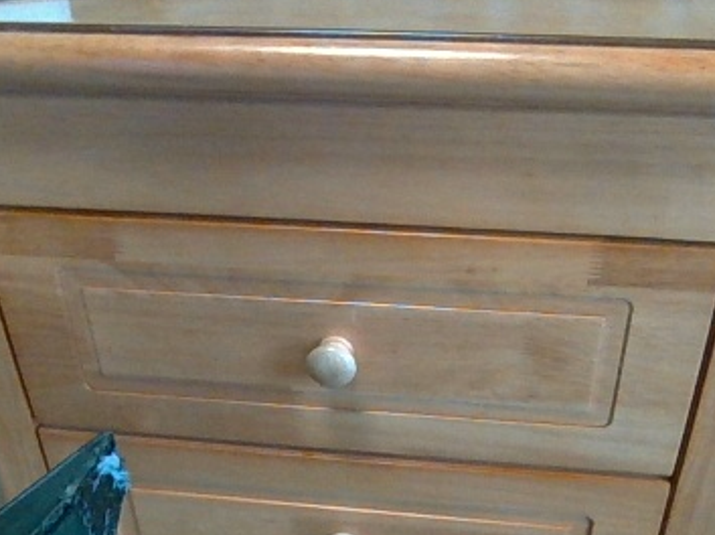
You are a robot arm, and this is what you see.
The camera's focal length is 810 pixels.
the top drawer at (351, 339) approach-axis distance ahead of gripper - 0.271 metres
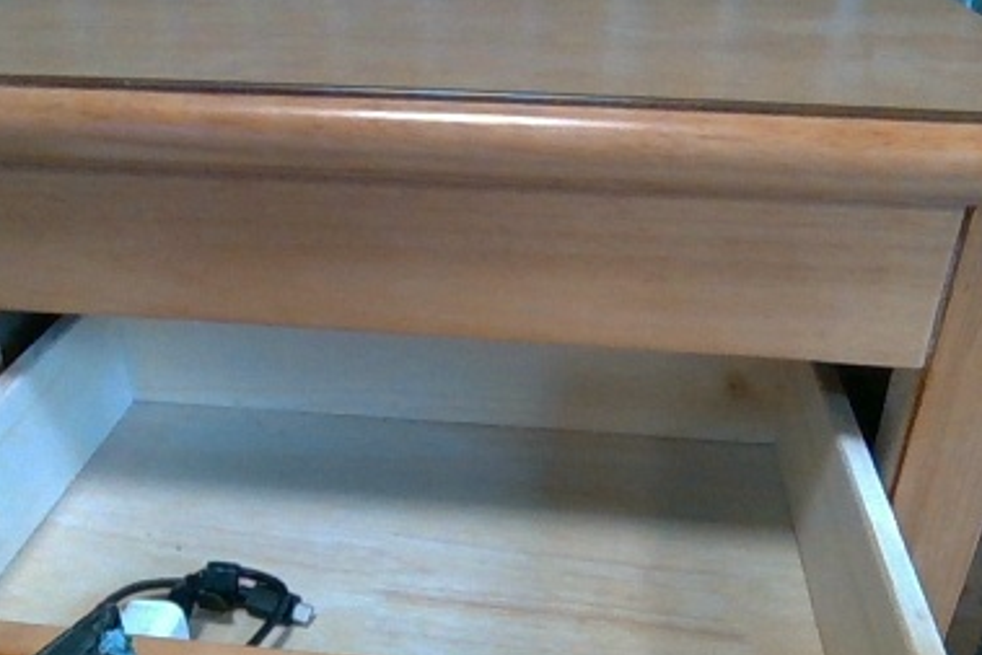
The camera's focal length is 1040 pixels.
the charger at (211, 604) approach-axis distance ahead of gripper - 0.233 metres
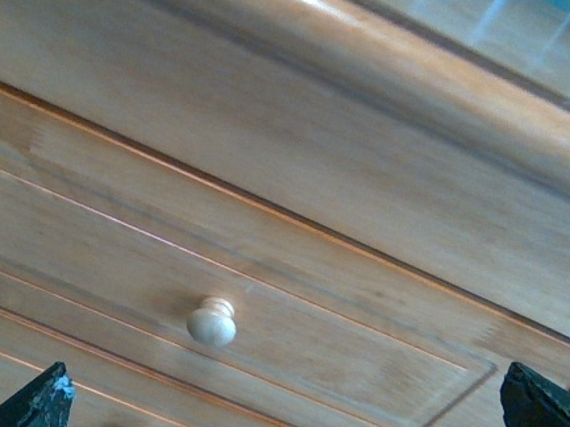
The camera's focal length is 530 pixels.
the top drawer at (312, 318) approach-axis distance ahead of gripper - 0.145 metres
